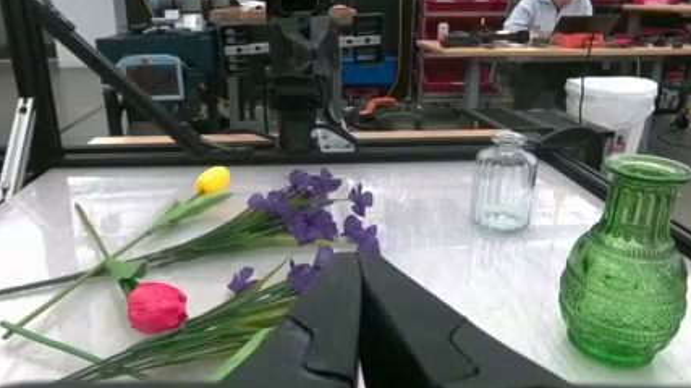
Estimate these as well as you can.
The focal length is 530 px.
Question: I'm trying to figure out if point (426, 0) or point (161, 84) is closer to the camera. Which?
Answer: point (161, 84)

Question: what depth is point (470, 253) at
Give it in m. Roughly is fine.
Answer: 0.5 meters

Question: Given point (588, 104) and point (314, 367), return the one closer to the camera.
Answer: point (314, 367)

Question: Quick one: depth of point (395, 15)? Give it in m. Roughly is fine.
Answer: 4.5 meters

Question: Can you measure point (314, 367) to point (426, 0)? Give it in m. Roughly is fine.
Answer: 4.4 meters

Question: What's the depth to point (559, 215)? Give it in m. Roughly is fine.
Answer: 0.6 meters

